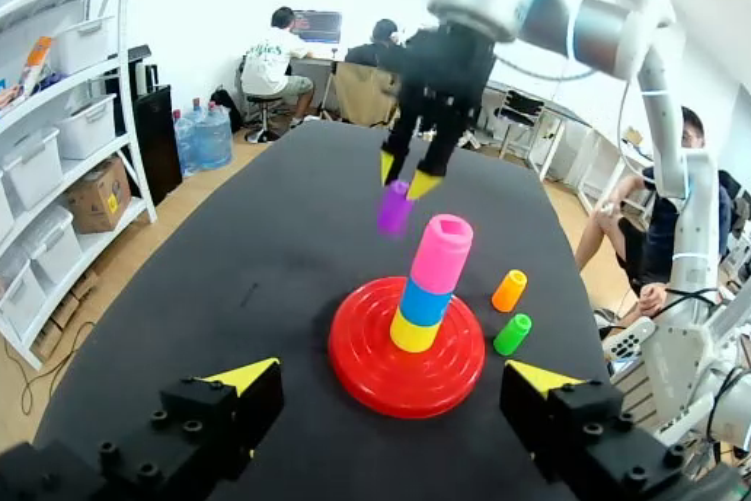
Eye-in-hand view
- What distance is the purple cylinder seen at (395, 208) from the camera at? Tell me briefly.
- Roughly 333 millimeters from the viewpoint.
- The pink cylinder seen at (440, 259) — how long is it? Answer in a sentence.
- It measures roughly 62 millimeters.
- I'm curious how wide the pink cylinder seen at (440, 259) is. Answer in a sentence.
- It's about 37 millimeters across.
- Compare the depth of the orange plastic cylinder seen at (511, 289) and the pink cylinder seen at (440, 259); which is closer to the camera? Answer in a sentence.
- The pink cylinder is closer.
